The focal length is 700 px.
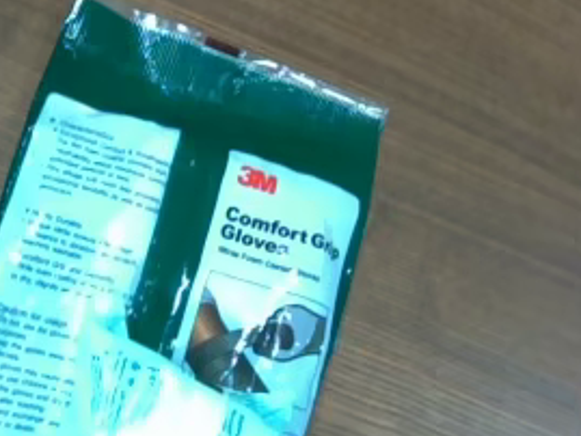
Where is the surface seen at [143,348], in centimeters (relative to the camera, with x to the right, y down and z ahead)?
(-5.1, 4.5, 24.3)

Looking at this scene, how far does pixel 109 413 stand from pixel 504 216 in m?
0.19

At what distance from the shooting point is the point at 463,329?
0.31 m

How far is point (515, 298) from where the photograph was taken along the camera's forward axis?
1.050 feet

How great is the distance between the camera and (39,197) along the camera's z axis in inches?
9.51

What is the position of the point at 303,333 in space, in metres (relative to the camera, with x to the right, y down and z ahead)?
(0.004, 0.043, 0.267)

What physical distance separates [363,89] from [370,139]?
0.077 ft

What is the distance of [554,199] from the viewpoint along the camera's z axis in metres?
0.34

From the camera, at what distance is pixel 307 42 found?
30.1 cm

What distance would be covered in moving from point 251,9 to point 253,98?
0.04 metres

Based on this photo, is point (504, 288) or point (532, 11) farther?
point (532, 11)

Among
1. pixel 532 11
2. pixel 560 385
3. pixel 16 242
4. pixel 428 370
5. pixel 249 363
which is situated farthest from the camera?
pixel 532 11

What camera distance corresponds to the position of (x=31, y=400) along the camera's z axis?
22.9 centimetres

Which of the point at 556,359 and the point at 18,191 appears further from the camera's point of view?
the point at 556,359

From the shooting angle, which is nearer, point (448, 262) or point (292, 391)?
point (292, 391)

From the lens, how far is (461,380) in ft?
1.00

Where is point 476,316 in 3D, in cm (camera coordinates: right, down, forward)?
(7.9, 4.1, 31.2)

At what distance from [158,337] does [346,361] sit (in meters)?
0.08

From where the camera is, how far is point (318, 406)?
0.28 meters

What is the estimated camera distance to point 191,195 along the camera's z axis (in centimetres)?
25.9

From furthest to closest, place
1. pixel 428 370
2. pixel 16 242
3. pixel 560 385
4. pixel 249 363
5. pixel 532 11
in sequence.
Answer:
pixel 532 11, pixel 560 385, pixel 428 370, pixel 249 363, pixel 16 242

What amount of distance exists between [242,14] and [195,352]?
0.14m

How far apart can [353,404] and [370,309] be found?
38 millimetres
